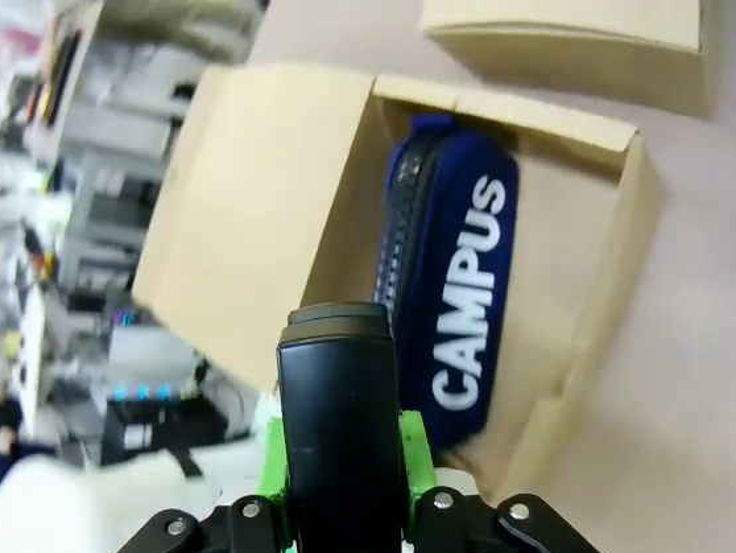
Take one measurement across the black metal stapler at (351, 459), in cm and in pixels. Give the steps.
True size ≈ 2.8 cm
Edges: (287, 463), (401, 456)
Apparent size = √((401 - 287)² + (463 - 456)²) = 114 px
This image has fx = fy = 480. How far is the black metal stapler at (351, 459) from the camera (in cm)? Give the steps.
Depth = focal length × true size / apparent size = 480 × 2.8 / 114 = 11.8 cm
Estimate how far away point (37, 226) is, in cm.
160.6
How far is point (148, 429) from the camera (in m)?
1.85
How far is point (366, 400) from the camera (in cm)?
11.2
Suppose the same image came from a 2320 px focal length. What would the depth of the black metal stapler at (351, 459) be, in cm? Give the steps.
Depth = focal length × true size / apparent size = 2320 × 2.8 / 114 = 57.0 cm
